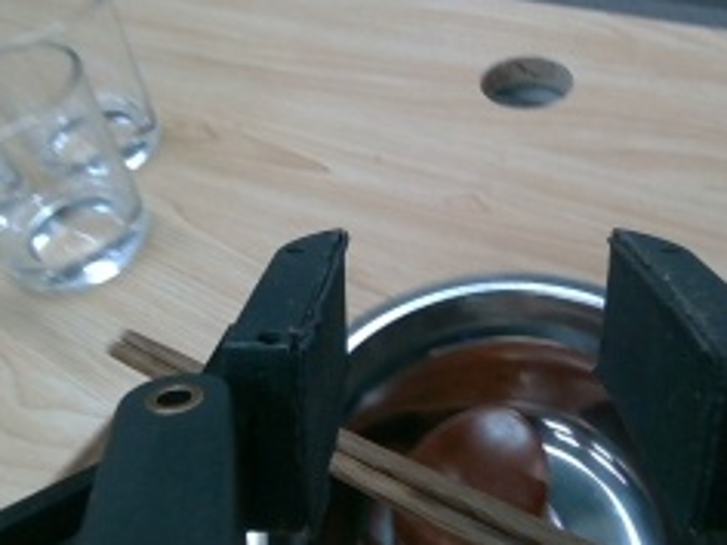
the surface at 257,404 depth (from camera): 7.5 cm
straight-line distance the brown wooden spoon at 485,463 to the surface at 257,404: 13.8 cm
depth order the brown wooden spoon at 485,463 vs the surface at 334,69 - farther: the surface at 334,69
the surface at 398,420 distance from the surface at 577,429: 5.5 cm
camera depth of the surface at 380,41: 40.3 cm
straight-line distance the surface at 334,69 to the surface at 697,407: 35.0 cm
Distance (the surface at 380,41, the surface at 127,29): 18.5 cm
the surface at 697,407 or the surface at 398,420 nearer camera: the surface at 697,407
